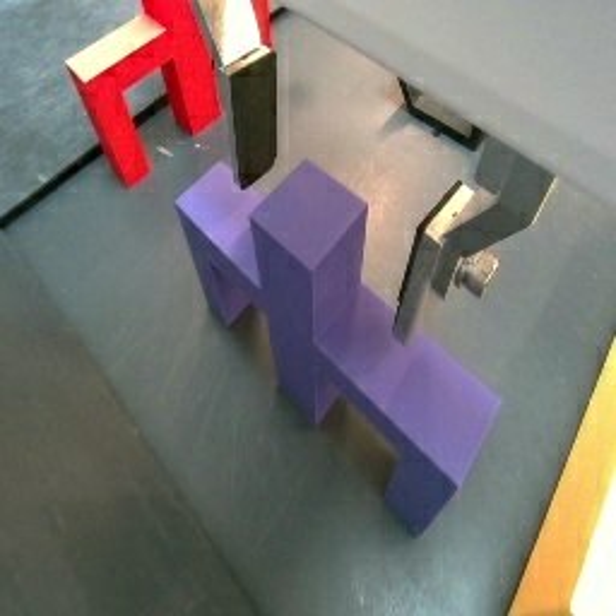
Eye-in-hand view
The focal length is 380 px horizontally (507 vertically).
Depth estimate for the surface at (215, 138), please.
Roughly 31.3 cm
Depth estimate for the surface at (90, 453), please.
Roughly 17.2 cm
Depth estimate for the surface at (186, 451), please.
Roughly 20.1 cm
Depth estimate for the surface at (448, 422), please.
Roughly 13.1 cm
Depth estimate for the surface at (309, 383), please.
Roughly 17.7 cm
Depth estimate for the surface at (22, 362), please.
Roughly 19.0 cm
